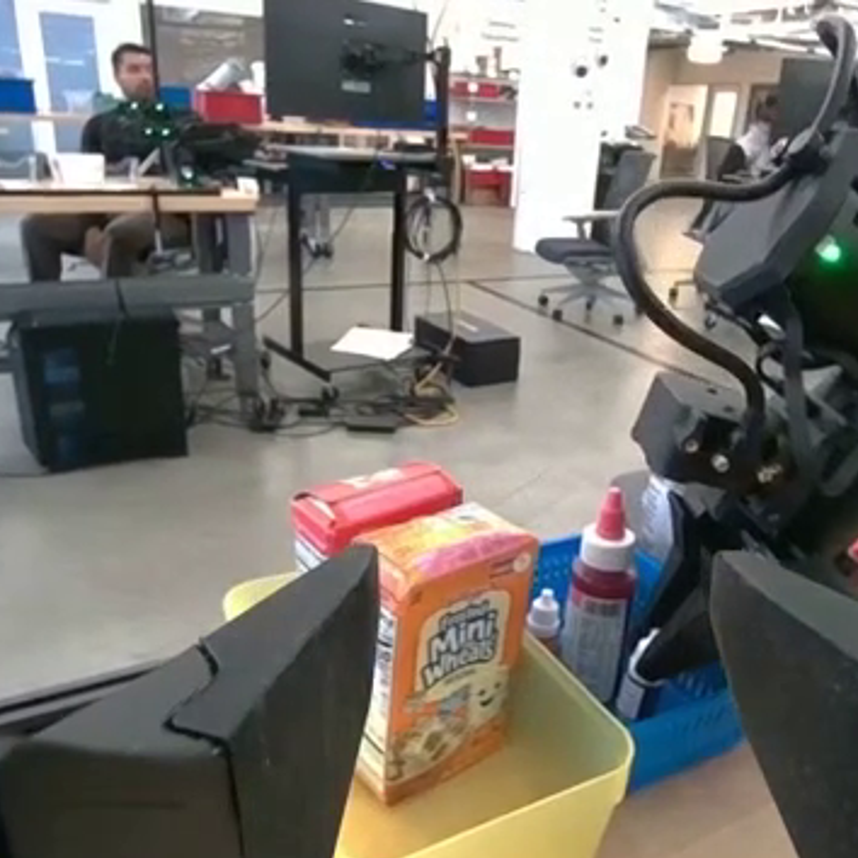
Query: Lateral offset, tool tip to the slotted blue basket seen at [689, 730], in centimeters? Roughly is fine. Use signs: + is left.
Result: -9
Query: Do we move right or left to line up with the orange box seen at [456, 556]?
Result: left
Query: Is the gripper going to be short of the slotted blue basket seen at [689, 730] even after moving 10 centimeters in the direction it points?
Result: yes
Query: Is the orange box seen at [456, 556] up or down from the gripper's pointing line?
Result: down
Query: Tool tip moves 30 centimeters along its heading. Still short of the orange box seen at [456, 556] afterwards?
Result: no
